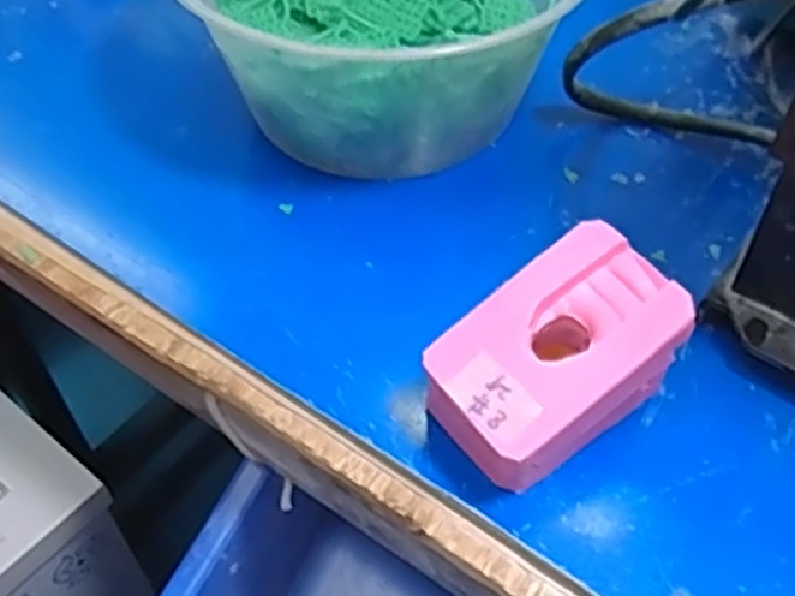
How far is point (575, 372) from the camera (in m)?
0.235
